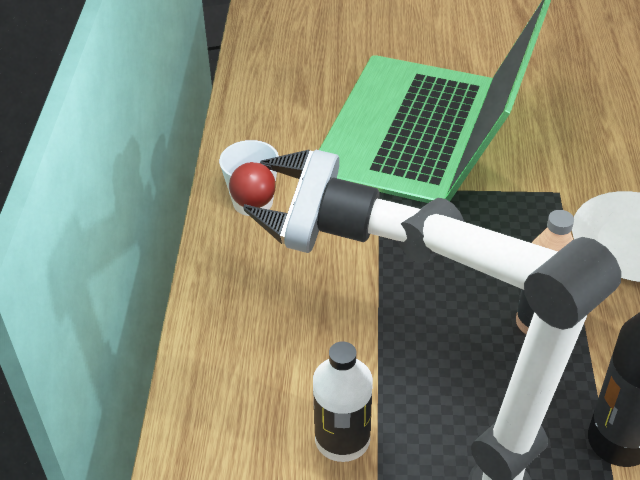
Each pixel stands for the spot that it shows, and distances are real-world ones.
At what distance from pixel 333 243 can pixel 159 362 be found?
0.311 meters

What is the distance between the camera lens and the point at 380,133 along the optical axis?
1555 millimetres

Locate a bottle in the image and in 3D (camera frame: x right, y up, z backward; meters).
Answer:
(342,404), at (0.025, -0.181, -1.065)

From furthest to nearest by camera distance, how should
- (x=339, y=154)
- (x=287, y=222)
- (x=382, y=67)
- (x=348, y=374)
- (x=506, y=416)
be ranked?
(x=382, y=67) > (x=339, y=154) > (x=287, y=222) > (x=348, y=374) > (x=506, y=416)

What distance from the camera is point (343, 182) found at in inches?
44.88

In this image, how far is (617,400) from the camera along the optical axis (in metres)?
1.067

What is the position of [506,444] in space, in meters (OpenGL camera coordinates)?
(0.191, -0.209, -0.992)

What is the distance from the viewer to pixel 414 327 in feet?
4.228

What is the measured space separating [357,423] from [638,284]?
1.592 feet

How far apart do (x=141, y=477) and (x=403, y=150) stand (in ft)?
2.181

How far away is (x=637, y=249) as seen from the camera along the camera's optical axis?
4.519 feet

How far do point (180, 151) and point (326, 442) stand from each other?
30.16 inches

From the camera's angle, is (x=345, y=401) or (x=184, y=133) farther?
(x=184, y=133)

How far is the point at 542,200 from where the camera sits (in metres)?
1.457

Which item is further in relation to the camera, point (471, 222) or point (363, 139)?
point (363, 139)

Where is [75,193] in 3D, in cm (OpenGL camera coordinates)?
(-28.0, 5.3, -110.9)

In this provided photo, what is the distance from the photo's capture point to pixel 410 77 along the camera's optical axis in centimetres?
165.9

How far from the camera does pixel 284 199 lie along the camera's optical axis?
1.468 meters
